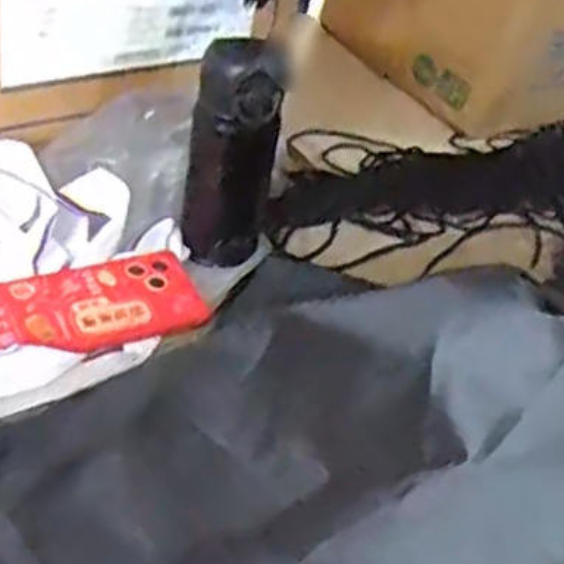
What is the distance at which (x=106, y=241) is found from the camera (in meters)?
0.641

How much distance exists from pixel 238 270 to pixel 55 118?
0.178 m

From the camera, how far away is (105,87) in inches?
25.96

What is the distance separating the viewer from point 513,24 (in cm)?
84.3

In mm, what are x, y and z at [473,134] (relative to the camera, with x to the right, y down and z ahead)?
(178, -138, 904)

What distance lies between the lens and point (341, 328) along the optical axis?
54.3 centimetres

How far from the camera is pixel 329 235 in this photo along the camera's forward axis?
736 millimetres

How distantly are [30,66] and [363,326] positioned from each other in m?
0.299

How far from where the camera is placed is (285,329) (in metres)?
0.556

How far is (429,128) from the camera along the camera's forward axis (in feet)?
3.185

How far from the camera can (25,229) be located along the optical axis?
23.97 inches

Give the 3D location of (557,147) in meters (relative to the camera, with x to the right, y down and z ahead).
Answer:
(0.248, -0.120, 0.881)

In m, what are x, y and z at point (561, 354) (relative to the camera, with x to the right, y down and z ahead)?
(0.153, 0.043, 0.519)

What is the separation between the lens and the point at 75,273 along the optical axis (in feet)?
2.034

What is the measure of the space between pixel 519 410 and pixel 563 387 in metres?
0.042
